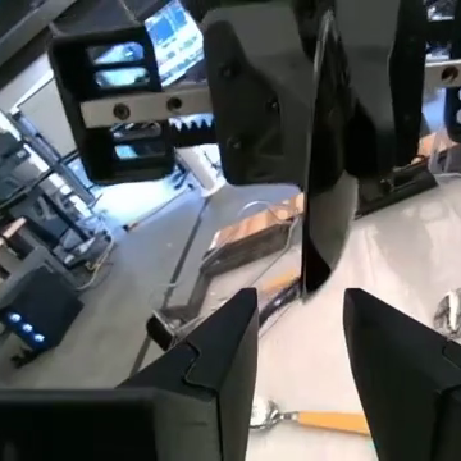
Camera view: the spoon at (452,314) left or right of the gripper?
Right
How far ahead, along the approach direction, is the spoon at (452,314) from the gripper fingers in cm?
28.5 cm
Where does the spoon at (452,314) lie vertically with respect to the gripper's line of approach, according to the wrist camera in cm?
17.2 cm down
